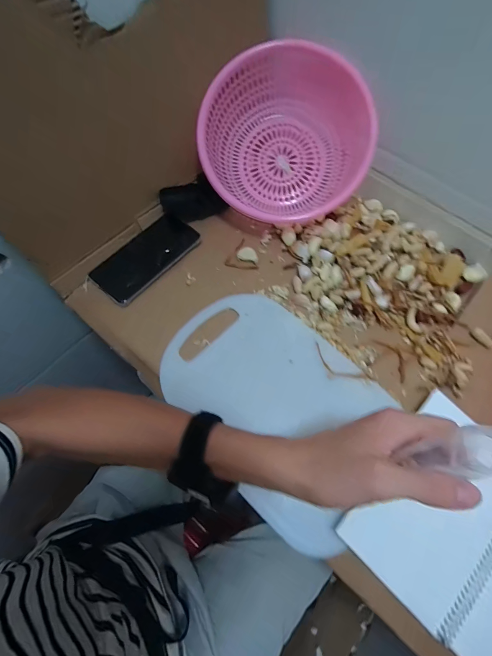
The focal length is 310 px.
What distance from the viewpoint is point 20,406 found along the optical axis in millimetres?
264

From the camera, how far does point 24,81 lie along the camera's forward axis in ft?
1.39

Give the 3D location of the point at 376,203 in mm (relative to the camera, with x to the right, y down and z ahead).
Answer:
(224, -214, 523)

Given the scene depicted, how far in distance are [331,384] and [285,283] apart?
166mm

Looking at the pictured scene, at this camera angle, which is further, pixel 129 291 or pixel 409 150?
pixel 409 150

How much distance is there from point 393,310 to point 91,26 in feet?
1.61

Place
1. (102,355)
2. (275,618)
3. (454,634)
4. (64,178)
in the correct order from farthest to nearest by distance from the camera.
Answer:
(102,355) → (64,178) → (275,618) → (454,634)

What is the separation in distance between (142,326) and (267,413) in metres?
0.21

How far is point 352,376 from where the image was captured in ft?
1.33

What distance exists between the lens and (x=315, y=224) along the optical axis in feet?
1.63

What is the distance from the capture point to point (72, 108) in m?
0.54

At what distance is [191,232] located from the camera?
0.50 meters

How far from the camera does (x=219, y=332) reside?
0.42 meters

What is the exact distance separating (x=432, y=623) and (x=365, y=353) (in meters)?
0.29

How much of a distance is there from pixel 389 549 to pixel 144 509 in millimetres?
374

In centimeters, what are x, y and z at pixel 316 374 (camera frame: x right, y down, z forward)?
(9.2, 6.1, 40.1)

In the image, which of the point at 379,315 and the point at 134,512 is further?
the point at 134,512

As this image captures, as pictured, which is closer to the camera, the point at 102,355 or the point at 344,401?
the point at 344,401

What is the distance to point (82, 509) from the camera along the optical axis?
505 mm

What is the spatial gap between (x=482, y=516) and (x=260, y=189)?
0.55 meters

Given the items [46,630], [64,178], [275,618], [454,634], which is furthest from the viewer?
[64,178]

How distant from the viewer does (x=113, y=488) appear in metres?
0.51

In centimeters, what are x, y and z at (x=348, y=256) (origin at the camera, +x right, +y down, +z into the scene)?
(15.4, -10.8, 46.0)
